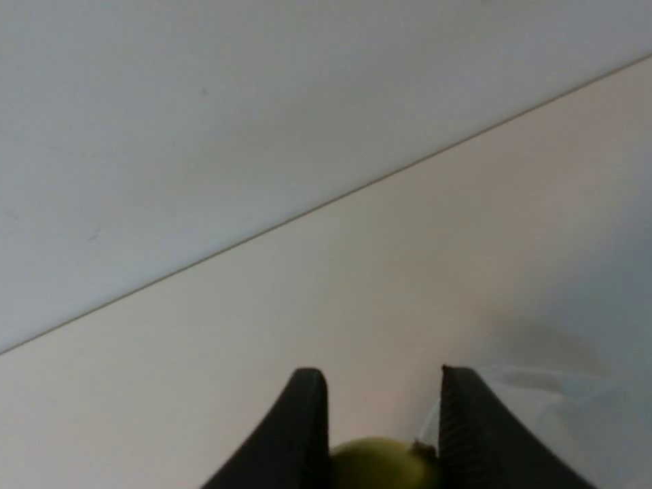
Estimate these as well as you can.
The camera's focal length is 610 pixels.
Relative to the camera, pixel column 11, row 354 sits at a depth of 12 in.
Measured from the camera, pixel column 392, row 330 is 9 in away.
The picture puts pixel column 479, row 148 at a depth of 10 in.
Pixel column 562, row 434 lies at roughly 8 in from the camera.
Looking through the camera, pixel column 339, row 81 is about 8 in away.
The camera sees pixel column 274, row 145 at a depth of 9 in.
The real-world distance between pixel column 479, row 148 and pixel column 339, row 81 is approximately 3 in.
